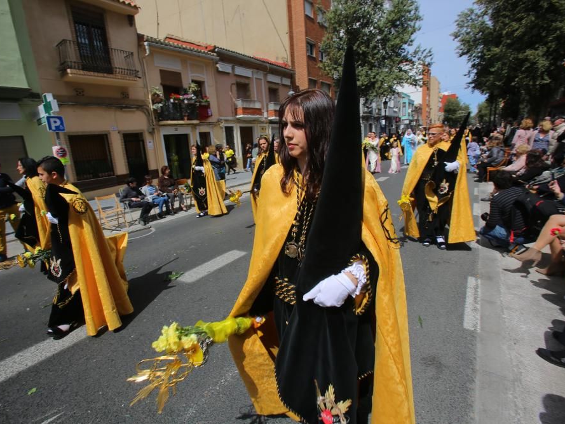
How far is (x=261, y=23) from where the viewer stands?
83.8 ft

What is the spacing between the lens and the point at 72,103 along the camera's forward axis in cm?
1217

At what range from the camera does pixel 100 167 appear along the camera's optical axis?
13.6 metres

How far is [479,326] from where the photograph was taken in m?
3.19

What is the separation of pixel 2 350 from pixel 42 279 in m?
2.19

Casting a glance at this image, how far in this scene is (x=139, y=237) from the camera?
24.2 ft

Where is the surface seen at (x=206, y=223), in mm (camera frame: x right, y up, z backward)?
(-2102, -311, -8385)

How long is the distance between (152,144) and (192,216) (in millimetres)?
8096

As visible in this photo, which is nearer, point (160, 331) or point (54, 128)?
point (160, 331)

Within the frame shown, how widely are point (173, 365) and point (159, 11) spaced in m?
29.3

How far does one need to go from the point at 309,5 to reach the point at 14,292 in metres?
31.5

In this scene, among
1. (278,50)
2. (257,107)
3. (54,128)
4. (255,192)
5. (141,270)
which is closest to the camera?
(141,270)

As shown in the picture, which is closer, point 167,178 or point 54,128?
point 54,128

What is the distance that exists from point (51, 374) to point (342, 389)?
278 cm

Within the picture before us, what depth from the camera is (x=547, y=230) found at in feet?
13.6

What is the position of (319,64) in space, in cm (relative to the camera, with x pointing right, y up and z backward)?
(318, 1294, -2735)

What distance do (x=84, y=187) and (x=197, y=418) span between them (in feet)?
43.5

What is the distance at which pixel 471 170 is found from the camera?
15296 mm

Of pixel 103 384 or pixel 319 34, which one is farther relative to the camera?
pixel 319 34

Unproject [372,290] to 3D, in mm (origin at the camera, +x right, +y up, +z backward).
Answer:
(417, -366, -1473)

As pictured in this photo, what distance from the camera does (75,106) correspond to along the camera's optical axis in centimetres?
1230

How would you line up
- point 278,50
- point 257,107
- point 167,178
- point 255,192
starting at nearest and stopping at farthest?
point 255,192 < point 167,178 < point 257,107 < point 278,50

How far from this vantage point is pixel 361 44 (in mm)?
22606
